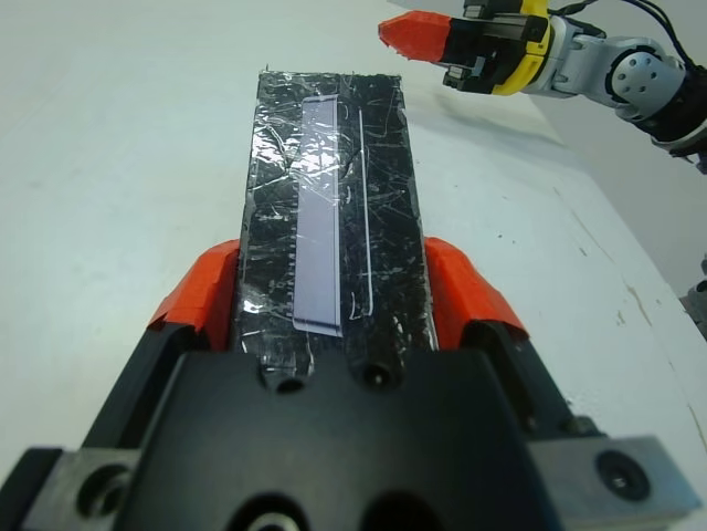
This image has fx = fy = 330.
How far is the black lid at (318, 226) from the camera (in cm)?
10.8
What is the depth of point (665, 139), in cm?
28.4
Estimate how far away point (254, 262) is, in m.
0.102
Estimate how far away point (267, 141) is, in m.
0.123
